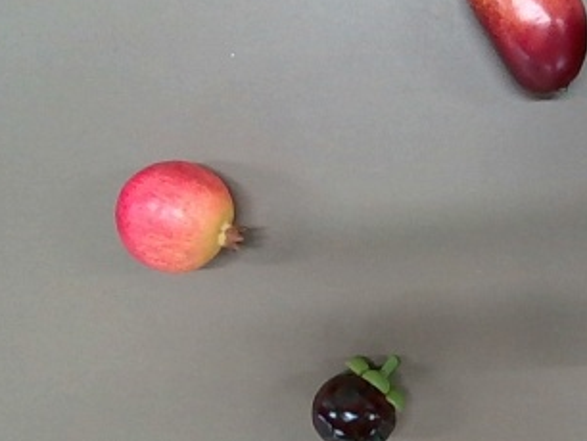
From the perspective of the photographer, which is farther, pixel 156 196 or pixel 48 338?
pixel 48 338

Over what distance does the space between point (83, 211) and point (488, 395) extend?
33.8 centimetres

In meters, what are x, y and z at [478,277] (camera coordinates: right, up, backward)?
(0.138, -0.042, -0.541)

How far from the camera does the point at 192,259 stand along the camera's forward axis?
521mm

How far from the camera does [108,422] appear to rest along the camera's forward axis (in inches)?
24.82

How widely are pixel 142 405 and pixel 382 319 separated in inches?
8.12

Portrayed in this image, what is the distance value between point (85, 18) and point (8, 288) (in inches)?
8.65

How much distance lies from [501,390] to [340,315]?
13.6 cm

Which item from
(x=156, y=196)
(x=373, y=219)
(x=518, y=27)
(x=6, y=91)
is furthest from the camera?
(x=6, y=91)

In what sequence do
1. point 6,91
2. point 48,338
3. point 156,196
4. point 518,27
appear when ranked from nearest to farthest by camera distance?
point 518,27 → point 156,196 → point 6,91 → point 48,338

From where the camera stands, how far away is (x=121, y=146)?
57.5 centimetres

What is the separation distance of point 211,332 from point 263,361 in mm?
46

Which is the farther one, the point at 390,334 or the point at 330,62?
the point at 390,334

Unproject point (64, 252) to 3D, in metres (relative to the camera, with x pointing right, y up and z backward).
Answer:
(-0.172, -0.024, -0.604)

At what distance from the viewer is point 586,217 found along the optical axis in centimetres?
51.5

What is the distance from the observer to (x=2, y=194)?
0.603 metres

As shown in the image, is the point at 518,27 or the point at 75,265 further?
the point at 75,265

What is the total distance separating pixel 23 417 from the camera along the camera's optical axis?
645 millimetres

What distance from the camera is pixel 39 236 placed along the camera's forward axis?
605 millimetres

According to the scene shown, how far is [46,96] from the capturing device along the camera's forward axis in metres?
0.578

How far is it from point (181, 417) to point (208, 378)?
4.1 cm

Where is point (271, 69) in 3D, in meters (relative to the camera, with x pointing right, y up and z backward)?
(-0.014, 0.108, -0.539)

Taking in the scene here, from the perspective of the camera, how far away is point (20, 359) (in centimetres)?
63.3
